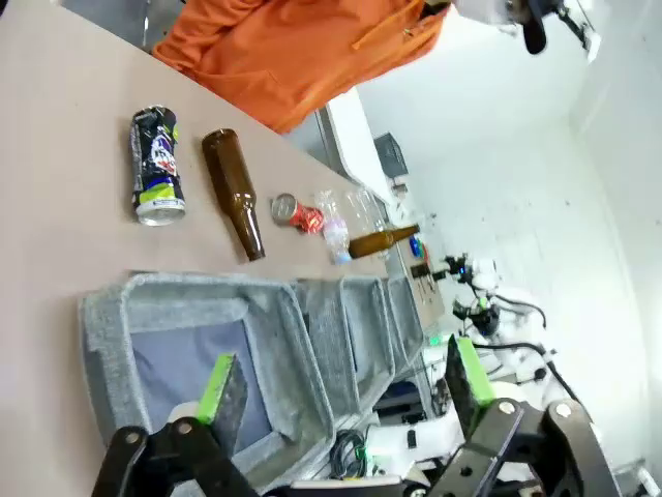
* **closest to lens, the bench located at (62, 124) or the spot at pixel (527, 96):** bench located at (62, 124)
* **farther one between the spot at pixel (308, 326) and the spot at pixel (507, 200):** spot at pixel (507, 200)
* **the dark can located at (156, 166) camera depth (inches):** 14
* **the spot at pixel (484, 63) depth value (inches):** 94
* **the spot at pixel (574, 217) camera range (inches):** 116
* **the spot at pixel (188, 249)-to-spot at pixel (213, 115) depth gap (inches):** 5
